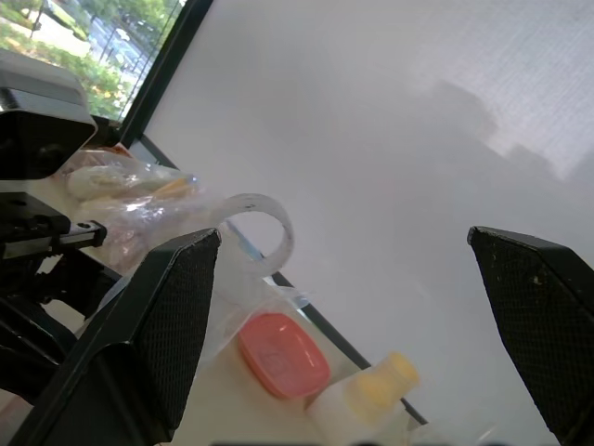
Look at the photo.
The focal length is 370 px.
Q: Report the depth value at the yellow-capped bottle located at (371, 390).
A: Approx. 0.462 m
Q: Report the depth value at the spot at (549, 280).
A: Approx. 0.071 m
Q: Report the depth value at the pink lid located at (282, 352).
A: Approx. 0.519 m
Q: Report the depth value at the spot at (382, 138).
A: Approx. 0.661 m
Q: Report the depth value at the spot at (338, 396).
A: Approx. 0.434 m
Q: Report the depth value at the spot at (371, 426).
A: Approx. 0.466 m
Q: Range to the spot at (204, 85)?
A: Approx. 0.826 m
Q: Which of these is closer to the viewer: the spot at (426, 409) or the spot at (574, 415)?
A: The spot at (574, 415)
